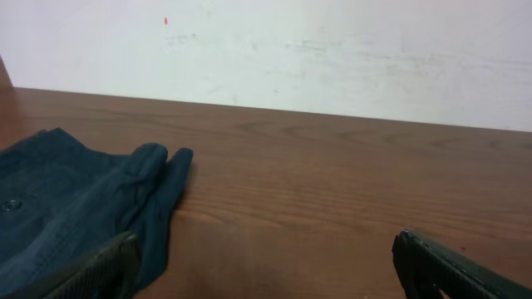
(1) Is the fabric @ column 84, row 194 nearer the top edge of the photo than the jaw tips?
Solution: Yes
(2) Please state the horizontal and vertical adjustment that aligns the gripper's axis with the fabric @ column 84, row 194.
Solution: 17.3 centimetres left, then 7.7 centimetres down
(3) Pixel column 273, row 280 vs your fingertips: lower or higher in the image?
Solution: Lower
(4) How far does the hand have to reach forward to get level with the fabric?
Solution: About 13.7 centimetres
